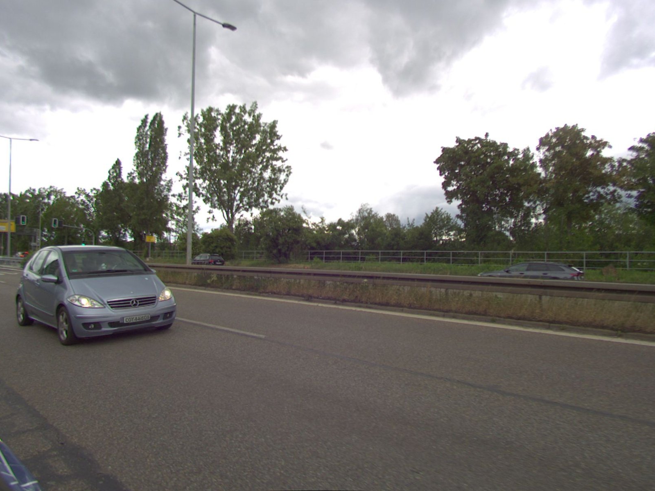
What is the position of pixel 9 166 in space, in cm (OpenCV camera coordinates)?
(-2854, -690, 3609)

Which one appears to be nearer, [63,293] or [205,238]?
[63,293]

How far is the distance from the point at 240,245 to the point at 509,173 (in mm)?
34392

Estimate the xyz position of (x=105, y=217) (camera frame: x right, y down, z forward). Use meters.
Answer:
(-34.60, -4.31, 62.76)

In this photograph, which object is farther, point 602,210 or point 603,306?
point 602,210

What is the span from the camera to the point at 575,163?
27.3 metres

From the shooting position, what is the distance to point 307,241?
43918mm

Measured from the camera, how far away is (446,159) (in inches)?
1295

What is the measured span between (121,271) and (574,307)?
28.0ft

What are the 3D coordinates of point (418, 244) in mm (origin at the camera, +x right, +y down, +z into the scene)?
(9096, -147, 40868)

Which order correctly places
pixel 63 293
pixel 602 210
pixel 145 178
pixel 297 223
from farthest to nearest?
1. pixel 145 178
2. pixel 297 223
3. pixel 602 210
4. pixel 63 293

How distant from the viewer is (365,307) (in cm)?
978

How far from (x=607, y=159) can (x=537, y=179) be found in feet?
17.0

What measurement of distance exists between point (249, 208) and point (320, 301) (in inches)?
1648

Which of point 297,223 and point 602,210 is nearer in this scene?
point 602,210

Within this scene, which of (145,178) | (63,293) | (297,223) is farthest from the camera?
(145,178)

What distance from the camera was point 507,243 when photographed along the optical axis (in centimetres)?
3657

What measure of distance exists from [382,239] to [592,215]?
17511 millimetres

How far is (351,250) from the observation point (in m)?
42.3

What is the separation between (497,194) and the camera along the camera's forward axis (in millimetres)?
31652

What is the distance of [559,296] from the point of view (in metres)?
8.10

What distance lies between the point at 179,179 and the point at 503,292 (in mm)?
44046

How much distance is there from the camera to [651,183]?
2436 cm
